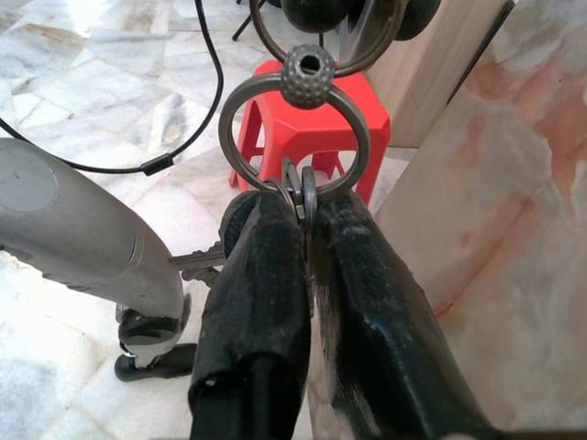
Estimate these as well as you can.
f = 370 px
[request] will need to grip the small metal ball, how wide is it
I need it in millimeters.
[reply] 10 mm
[request] What's the camera depth reading for the small metal ball? I need it in millimeters.
[reply] 71 mm
